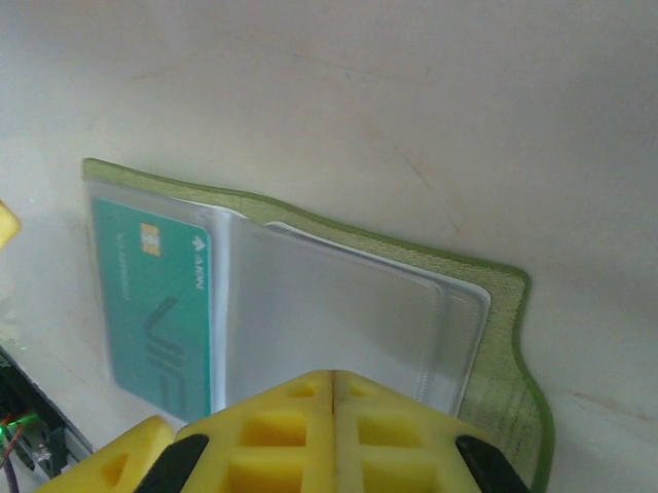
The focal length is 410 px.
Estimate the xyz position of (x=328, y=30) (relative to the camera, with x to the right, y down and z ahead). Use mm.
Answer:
(0, -55, 101)

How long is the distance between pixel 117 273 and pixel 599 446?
0.163 m

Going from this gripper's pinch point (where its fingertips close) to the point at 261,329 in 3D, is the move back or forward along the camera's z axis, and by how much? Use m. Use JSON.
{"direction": "forward", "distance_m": 0.041}

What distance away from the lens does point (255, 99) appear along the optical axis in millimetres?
120

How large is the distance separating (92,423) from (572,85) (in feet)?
1.054

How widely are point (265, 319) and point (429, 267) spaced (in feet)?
0.193

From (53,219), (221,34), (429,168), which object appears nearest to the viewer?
(429,168)

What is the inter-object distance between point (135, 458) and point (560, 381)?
97 mm

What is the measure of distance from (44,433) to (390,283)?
0.337 meters

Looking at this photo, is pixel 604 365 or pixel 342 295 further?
pixel 342 295

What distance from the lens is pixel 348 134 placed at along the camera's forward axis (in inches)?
4.18

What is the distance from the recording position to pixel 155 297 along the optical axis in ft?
0.493

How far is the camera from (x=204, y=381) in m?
0.154

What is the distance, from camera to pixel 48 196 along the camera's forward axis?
0.697 ft

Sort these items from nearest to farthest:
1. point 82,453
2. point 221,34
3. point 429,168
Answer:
point 429,168 < point 221,34 < point 82,453

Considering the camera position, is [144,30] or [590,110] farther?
[144,30]

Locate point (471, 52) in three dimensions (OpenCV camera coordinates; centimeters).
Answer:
(3.1, -4.1, 8.5)

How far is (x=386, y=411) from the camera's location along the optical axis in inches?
2.84

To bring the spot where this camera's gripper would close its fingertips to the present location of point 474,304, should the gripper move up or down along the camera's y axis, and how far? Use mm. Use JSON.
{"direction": "up", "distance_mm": 20}

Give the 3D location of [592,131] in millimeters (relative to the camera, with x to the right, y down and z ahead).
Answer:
(51, -22, 77)

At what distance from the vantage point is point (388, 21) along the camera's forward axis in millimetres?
93

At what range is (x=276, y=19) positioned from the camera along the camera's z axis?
0.109m

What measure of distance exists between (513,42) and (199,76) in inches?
3.70

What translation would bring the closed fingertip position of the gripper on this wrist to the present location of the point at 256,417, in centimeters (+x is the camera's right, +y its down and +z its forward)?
(-1.4, -0.3, -2.2)

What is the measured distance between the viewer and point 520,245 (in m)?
0.090

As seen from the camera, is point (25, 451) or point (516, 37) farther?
point (25, 451)

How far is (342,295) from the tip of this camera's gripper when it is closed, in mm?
30
